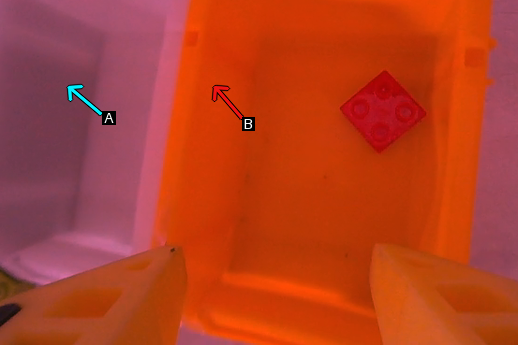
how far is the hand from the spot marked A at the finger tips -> about 208mm
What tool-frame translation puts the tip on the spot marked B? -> 28mm to the left; 13mm up; 94mm forward
